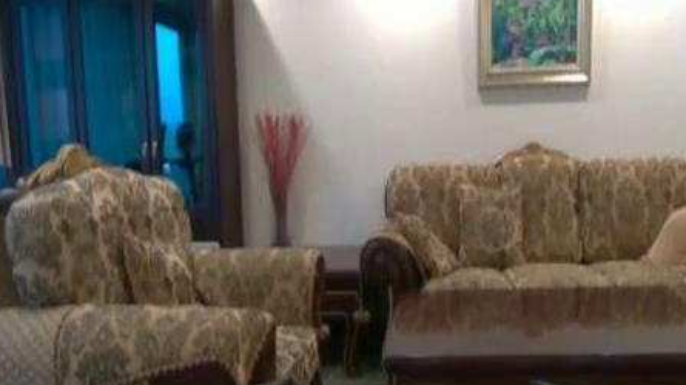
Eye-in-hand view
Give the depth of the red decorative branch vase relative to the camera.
about 3626 mm

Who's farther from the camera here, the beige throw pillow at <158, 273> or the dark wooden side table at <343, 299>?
the dark wooden side table

